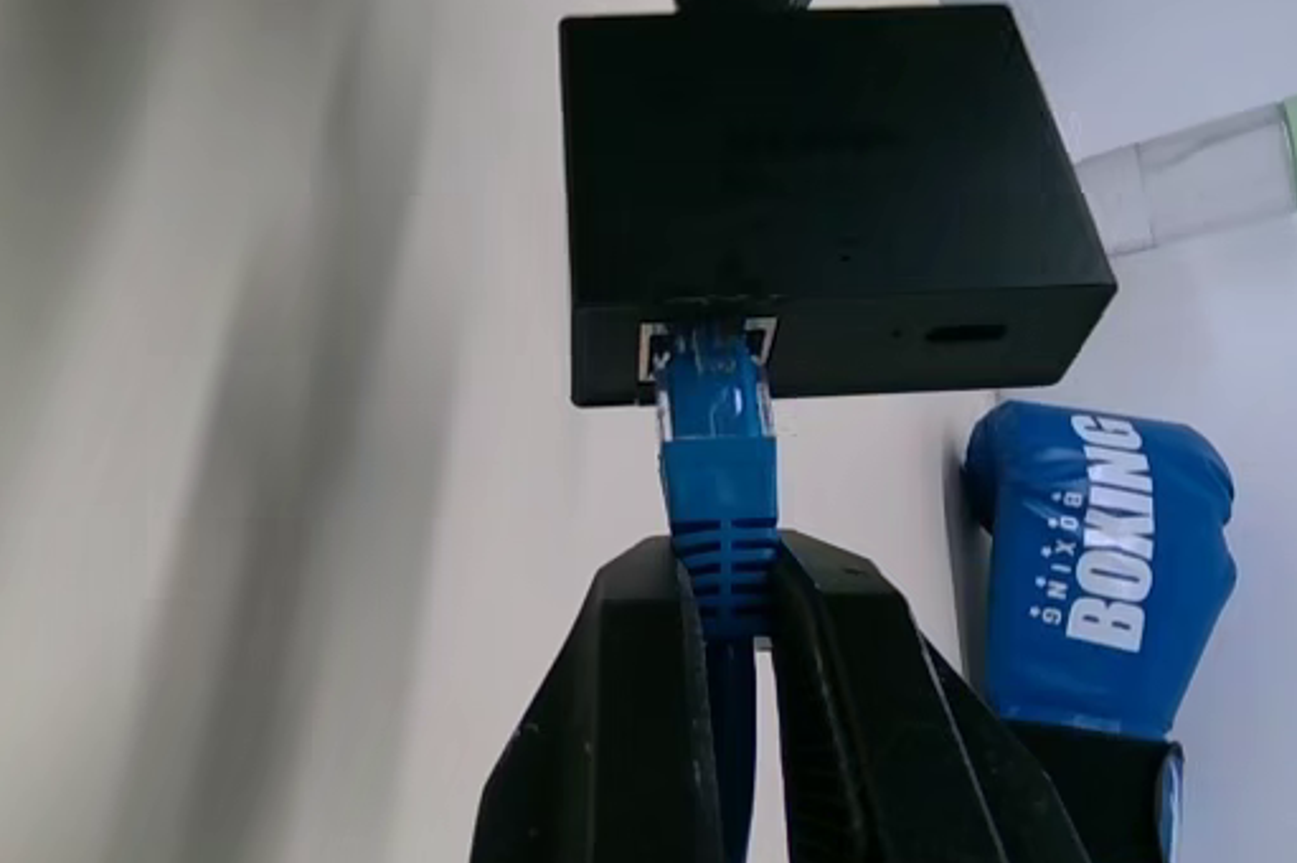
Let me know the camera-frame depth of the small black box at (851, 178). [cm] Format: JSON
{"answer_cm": 10.6}
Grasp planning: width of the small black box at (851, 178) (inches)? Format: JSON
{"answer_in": 2.1}
